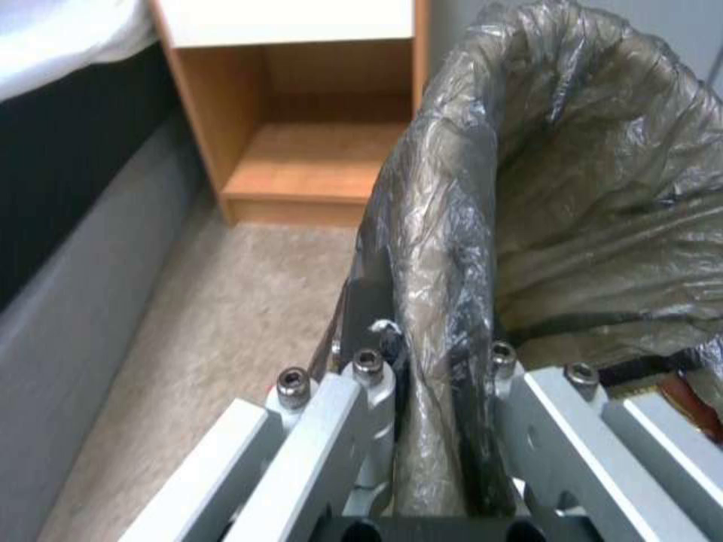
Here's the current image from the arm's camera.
**Could you estimate how far the spot at pixel (678,249) is from the camera in cm? Number only.**
20.9

**Measure the spot at pixel (217,196) to the spot at pixel (438,117), straight line. Report lengths in cm. Number only.**
64.4

**What is the depth separation between the spot at pixel (438,117) and the spot at pixel (214,125), the farther of the two in cm? Number only.**
53.2

**What's the camera's distance to the spot at pixel (166,189) in cm? Number only.**
66.4

**Is distance camera to the spot at pixel (217,196) smaller than 100 centimetres?**
Yes.

**I want to know how far the spot at pixel (111,172) is from the camera. Report lengths in cm. Number only.**
52.6

